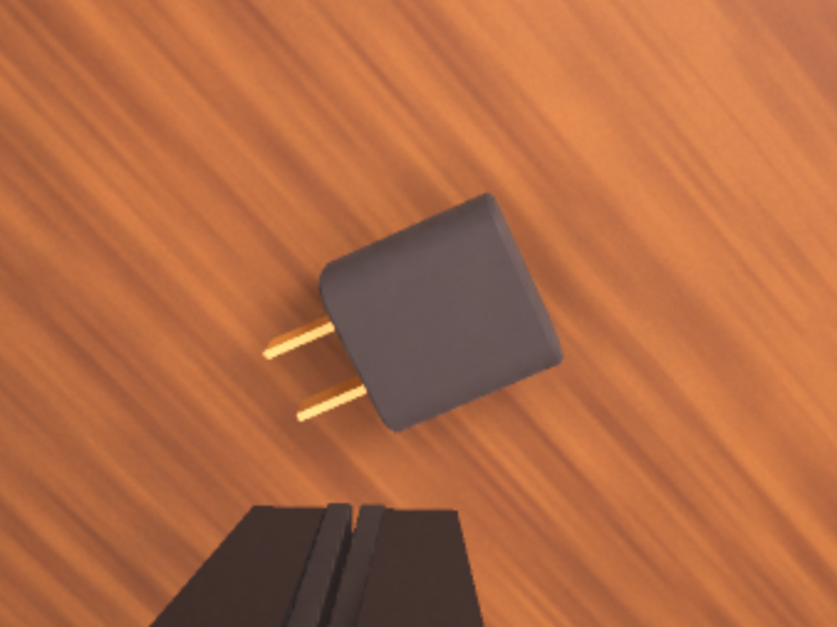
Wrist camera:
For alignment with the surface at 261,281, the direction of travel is left.
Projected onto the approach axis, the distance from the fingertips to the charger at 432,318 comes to 6.0 cm.
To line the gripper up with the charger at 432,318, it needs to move 0.3 cm to the right.
